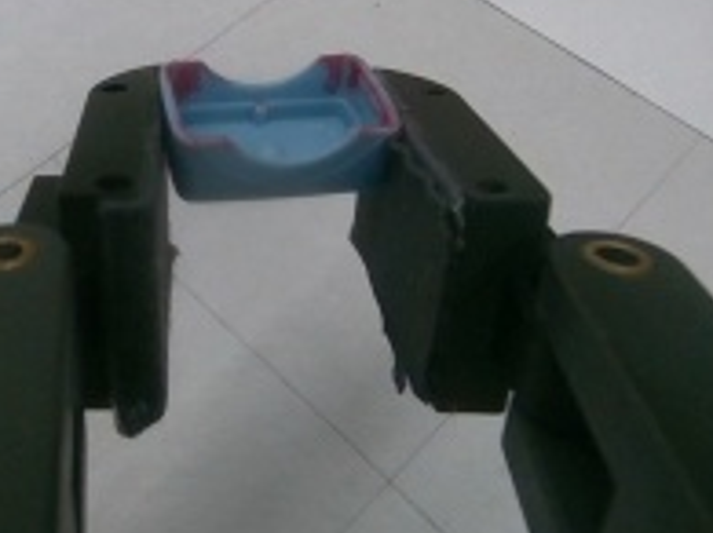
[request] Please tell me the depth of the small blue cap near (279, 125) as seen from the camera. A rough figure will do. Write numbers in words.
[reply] eighty-three millimetres
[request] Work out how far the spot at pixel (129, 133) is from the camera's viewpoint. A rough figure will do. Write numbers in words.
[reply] seventy-seven millimetres
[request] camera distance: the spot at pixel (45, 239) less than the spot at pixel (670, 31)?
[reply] yes
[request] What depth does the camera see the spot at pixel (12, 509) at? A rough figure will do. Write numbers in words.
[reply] forty-five millimetres
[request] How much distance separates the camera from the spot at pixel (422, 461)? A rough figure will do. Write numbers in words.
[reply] one hundred thirty-seven millimetres
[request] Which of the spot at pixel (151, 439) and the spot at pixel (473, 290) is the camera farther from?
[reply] the spot at pixel (151, 439)
